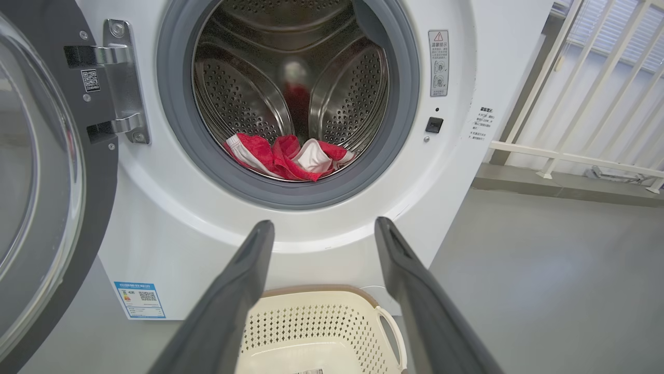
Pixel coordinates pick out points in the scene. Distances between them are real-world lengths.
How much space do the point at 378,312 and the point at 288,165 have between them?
0.29 meters

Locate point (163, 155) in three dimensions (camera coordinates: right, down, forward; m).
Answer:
(-0.216, -0.034, 0.321)

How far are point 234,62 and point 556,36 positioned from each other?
124.4cm

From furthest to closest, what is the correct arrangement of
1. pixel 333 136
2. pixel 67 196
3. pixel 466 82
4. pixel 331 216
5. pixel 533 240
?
pixel 533 240 > pixel 333 136 > pixel 331 216 > pixel 466 82 > pixel 67 196

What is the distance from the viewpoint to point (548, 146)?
1.21m

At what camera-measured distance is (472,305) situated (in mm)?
626

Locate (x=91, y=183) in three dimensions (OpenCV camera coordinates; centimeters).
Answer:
(-24.0, 0.2, 24.4)

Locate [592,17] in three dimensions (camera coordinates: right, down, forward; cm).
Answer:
(103.7, -65.3, 92.6)

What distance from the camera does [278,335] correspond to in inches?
18.48

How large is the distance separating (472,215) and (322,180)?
843 mm

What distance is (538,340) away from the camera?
56.4 cm

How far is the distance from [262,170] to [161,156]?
0.14m

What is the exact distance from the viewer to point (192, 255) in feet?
1.27

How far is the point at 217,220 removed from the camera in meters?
0.38

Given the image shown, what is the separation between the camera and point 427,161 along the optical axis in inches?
14.87

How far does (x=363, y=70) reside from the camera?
56.8cm

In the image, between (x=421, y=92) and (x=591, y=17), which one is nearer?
(x=421, y=92)

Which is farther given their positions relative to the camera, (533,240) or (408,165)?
(533,240)

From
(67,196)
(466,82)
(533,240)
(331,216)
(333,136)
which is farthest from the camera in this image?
(533,240)

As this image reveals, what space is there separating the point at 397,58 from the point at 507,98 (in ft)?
0.53

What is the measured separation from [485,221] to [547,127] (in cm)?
61.0

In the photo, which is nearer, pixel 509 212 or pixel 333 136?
pixel 333 136

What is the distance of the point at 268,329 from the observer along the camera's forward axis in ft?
1.50
